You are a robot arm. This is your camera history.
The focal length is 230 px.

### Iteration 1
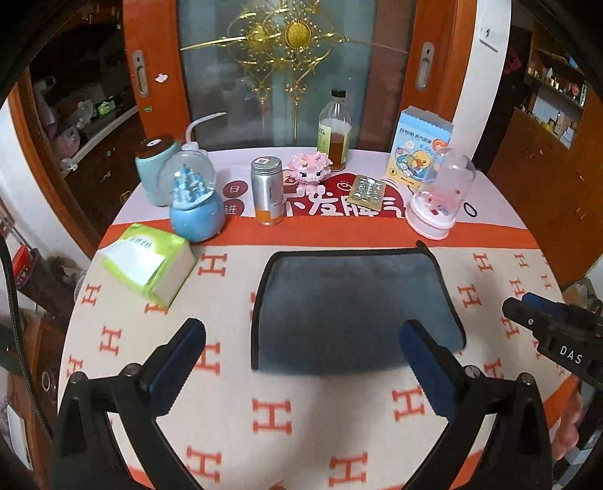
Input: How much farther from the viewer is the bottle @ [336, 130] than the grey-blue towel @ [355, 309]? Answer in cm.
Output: Approximately 13.9 cm
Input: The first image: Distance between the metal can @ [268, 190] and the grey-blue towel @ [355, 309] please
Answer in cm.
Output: Approximately 22.1 cm

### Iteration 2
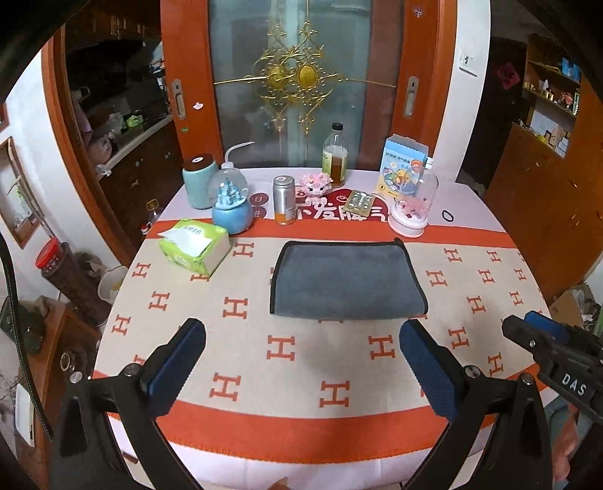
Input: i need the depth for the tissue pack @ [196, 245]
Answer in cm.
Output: Approximately 43.4 cm
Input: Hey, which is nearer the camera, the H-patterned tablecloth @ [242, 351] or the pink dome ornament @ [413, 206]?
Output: The H-patterned tablecloth
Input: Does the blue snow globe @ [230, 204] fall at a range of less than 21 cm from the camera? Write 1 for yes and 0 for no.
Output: 0

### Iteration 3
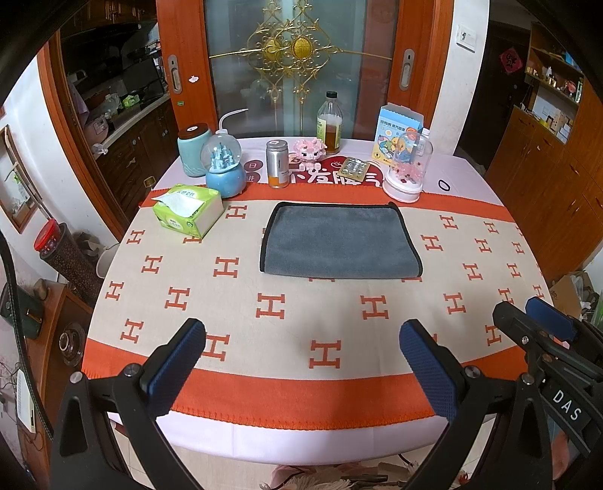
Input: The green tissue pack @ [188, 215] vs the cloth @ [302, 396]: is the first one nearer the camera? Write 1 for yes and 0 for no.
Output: 0
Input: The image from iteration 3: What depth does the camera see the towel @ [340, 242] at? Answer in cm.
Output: Approximately 44.3 cm
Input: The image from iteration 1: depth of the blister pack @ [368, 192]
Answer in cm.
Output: Approximately 47.5 cm

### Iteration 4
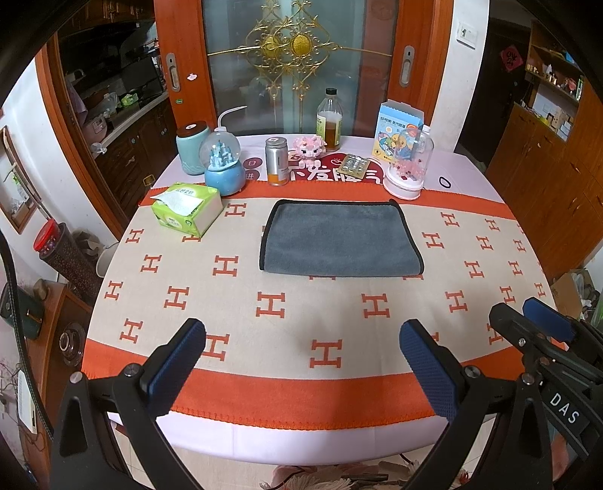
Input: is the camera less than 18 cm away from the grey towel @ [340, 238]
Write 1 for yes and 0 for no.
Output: 0
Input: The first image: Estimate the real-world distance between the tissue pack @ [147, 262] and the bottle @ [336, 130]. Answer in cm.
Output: Approximately 43.5 cm
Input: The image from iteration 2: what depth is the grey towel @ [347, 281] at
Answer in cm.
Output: Approximately 44.4 cm
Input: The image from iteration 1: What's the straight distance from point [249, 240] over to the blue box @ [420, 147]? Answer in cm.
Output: Approximately 41.9 cm
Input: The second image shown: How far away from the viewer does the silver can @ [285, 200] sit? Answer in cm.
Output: Approximately 52.4 cm
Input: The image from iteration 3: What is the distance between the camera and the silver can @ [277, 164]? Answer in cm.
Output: Approximately 50.7 cm
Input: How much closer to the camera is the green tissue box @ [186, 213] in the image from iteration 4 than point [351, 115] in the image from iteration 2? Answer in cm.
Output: 27.5 cm
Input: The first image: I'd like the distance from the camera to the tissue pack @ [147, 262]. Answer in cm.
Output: Approximately 27.4 cm
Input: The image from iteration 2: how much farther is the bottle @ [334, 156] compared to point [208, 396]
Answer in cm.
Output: Approximately 31.2 cm
